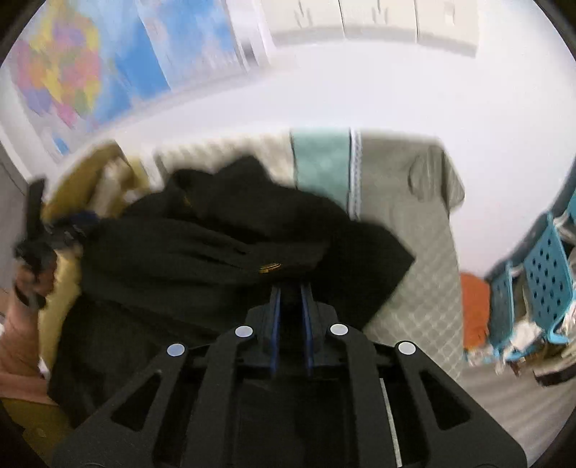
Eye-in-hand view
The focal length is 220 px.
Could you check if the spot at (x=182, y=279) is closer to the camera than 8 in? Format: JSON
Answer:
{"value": true}
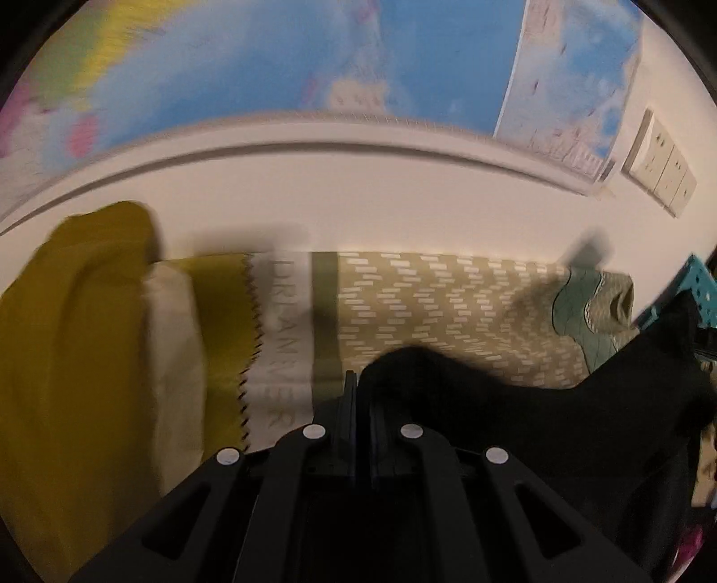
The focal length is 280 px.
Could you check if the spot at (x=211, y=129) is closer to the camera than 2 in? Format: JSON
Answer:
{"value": false}
